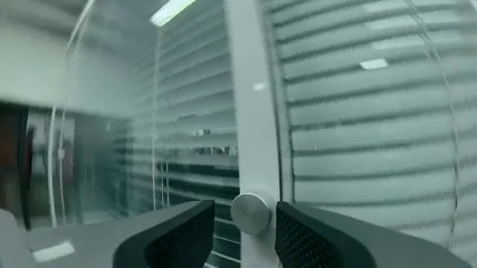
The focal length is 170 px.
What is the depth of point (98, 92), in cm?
40.1
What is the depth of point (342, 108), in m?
0.127
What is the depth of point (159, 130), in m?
0.231
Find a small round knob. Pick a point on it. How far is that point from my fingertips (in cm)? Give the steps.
Where the fingertips would meet: pixel (234, 205), depth ≈ 10.7 cm
Small round knob: pixel (250, 211), depth ≈ 10.9 cm
Forward = object depth - fingertip depth = 10.9 - 10.7 = 0.2 cm
Right of the fingertips ≈ 1.1 cm
Down from the fingertips ≈ 0.6 cm
Total distance = sqrt(forward^2 + right^2 + down^2) = sqrt(0.2^2 + 1.1^2 + 0.6^2) = 1.3 cm
